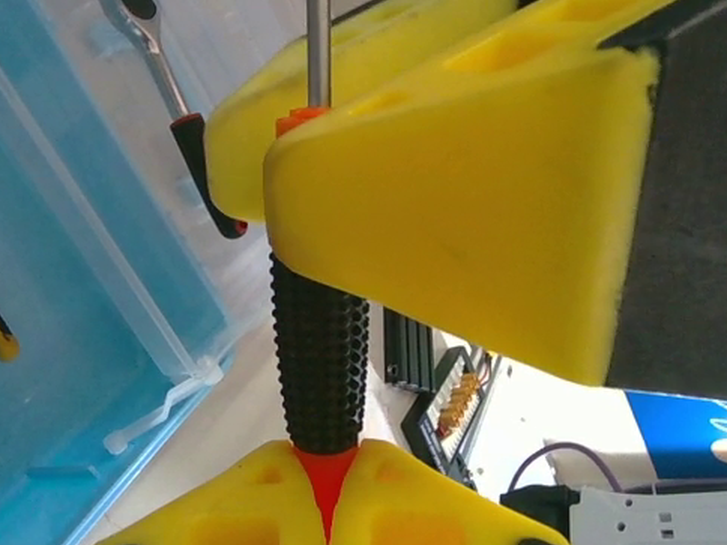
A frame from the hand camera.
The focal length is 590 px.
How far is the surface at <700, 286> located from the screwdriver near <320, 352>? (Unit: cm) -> Best guess: 4.5 cm.
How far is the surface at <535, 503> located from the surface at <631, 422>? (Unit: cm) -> Best guess: 37.7 cm.
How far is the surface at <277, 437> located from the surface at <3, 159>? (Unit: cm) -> Best guess: 25.1 cm.
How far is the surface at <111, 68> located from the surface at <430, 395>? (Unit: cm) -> Best guess: 40.2 cm.
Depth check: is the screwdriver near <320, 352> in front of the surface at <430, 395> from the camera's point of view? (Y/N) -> Y
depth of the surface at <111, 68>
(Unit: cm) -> 36.5 cm from the camera.
